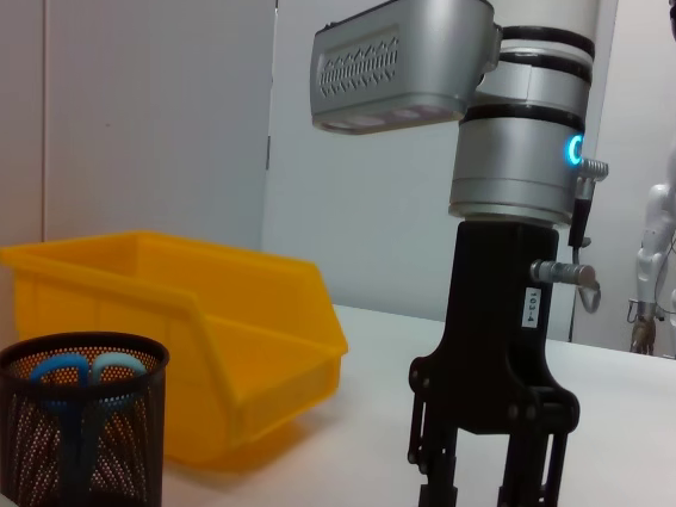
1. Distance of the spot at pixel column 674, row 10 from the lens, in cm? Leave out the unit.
193
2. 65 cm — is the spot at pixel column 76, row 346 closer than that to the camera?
Yes.
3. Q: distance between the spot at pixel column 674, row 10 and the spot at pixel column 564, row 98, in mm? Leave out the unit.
1902
